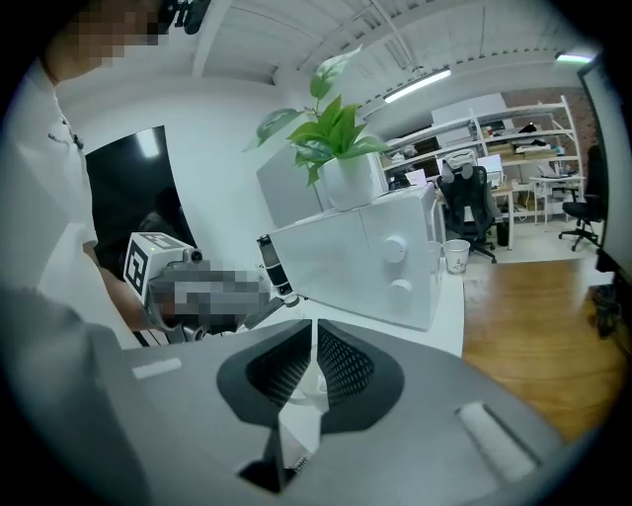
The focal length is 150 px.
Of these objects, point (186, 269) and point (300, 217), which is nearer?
point (186, 269)

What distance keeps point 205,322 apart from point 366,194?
1.029ft

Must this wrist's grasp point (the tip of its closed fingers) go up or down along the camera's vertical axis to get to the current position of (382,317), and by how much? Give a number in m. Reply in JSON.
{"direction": "down", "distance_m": 0.093}

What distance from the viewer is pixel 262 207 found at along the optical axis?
1.137 m

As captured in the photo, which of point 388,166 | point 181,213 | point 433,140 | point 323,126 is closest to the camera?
point 323,126

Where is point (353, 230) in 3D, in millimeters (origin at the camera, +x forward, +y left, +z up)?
(259, -64, 34)

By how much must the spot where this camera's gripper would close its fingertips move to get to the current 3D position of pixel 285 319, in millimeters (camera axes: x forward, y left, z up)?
(331, 89, -165)

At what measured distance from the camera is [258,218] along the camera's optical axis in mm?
1117

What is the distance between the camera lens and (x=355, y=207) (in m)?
0.243

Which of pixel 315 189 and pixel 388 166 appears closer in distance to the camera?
pixel 315 189

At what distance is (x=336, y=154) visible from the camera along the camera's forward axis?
0.226 meters

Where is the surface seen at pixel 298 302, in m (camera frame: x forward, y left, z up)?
(0.507, 0.063, -0.186)

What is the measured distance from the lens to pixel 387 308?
0.271 m

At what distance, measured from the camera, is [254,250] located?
3.589ft

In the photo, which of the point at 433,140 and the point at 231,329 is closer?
the point at 231,329

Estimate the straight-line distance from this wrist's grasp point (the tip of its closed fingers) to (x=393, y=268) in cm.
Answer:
18.4

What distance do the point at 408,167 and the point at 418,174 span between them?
1.068 m

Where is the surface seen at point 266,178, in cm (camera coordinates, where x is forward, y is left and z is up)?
(103.4, 38.2, 54.3)

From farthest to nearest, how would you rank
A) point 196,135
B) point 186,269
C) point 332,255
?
point 196,135
point 332,255
point 186,269

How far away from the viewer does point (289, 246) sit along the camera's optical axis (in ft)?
1.432

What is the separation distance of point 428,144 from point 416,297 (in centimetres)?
507.6

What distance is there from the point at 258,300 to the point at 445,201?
2002 mm

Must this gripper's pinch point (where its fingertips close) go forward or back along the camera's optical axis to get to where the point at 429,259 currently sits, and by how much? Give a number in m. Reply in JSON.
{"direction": "forward", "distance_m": 0.078}

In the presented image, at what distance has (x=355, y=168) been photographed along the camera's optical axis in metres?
0.210

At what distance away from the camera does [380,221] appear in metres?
0.216

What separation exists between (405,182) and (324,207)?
163.0 cm

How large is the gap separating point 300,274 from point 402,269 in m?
0.309
